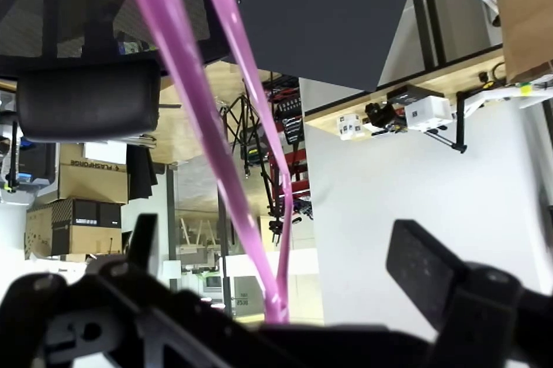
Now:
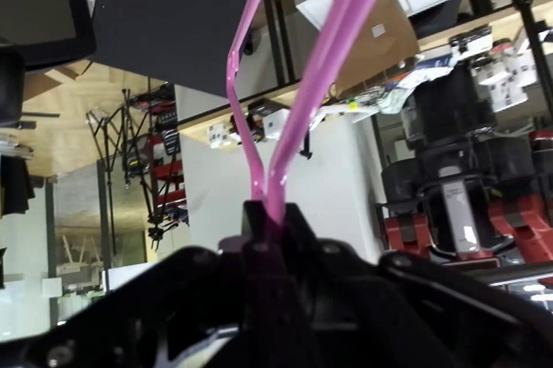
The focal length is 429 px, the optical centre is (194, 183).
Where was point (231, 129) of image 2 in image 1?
[365, 119]
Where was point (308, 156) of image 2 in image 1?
[462, 149]
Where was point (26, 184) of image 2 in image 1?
[149, 171]
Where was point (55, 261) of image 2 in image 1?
[174, 243]
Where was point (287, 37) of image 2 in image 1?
[435, 10]
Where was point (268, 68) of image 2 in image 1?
[411, 48]
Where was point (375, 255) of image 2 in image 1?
[548, 269]
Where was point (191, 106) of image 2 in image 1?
[314, 92]
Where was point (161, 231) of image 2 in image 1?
[282, 223]
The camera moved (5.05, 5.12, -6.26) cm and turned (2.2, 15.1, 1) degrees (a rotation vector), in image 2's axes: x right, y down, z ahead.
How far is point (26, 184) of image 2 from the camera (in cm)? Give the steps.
In image 1: (149, 171)
Lens distortion: small
Without the rotation = (149, 171) rotated by (-2.2, -15.1, -1) degrees = (29, 189)
Shift in y = 189 − 184 = 5 px, too small to triangulate
Estimated depth ≈ 423.5 cm
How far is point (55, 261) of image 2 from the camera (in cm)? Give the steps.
In image 1: (174, 243)
Lens distortion: small
Without the rotation = (174, 243) rotated by (-2.2, -15.1, -1) degrees = (57, 265)
Shift in y = 265 − 261 = 4 px, too small to triangulate
Estimated depth ≈ 472.1 cm
